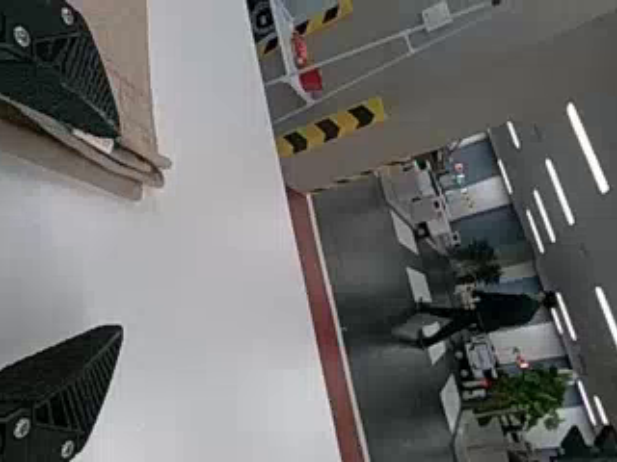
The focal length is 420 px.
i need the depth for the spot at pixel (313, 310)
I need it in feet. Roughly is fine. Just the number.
9
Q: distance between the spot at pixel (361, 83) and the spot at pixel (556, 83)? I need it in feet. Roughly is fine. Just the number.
3
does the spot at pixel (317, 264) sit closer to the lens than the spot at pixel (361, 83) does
nope
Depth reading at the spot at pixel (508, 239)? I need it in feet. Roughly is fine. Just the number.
42
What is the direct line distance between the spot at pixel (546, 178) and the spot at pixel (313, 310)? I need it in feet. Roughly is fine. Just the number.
23
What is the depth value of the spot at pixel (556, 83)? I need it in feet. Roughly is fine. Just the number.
7
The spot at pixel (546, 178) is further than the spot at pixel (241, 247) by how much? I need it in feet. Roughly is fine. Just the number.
26
